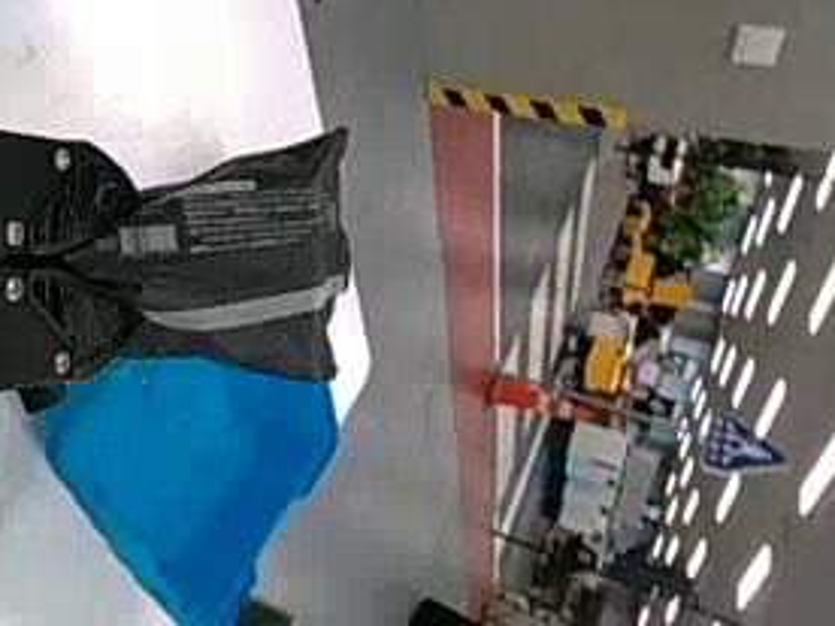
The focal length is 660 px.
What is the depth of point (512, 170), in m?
4.27
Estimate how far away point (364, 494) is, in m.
3.27
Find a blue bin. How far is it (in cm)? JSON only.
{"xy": [189, 443], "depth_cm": 58.5}
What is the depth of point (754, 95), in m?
2.14
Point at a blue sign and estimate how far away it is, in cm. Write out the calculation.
Position in the image: (736, 452)
Opposite edges: (744, 424), (744, 473)
Apparent size = 473 − 424 = 49 px
True size ≈ 31.5 cm
Depth = focal length × true size ÷ apparent size = 660 × 31.5 ÷ 49 = 424.3 cm
